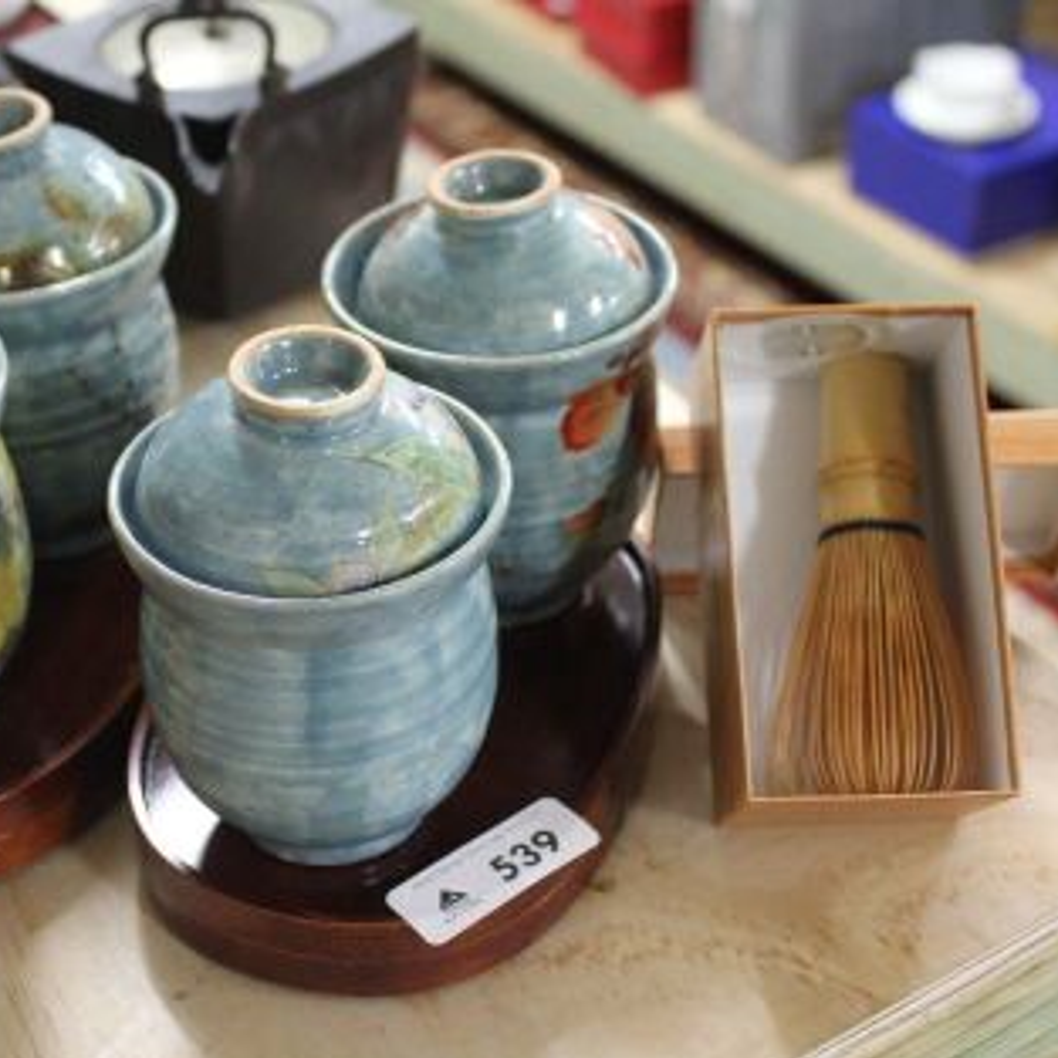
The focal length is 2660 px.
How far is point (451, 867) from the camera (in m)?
0.631
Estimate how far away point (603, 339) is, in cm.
62.5
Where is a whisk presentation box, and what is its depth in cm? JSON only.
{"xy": [782, 529], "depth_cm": 71.0}
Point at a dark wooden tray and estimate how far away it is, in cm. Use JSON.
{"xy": [508, 772], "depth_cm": 66.0}
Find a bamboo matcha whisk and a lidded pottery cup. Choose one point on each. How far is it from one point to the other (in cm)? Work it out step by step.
Bamboo matcha whisk: at (870, 613), depth ~ 66.7 cm
Lidded pottery cup: at (319, 589), depth ~ 56.1 cm
Offset in the image plane ~ 13.7 cm
Depth offset = 66.7 - 56.1 = 10.6 cm
Distance = sqrt(offset in the image plane**2 + depth offset**2) = sqrt(13.7**2 + 10.6**2) = 17.3 cm
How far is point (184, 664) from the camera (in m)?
0.588
